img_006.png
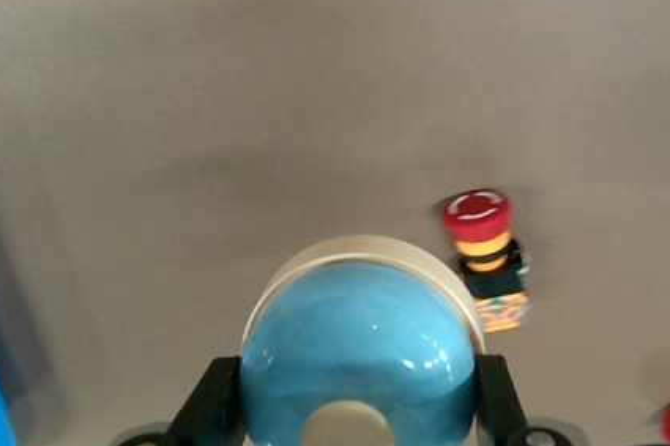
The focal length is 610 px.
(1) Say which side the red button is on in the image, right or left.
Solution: right
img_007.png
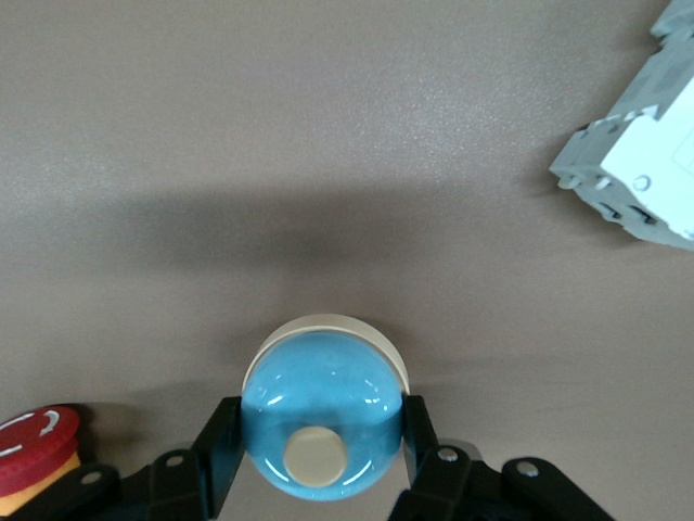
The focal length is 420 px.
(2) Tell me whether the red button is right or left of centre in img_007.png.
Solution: left
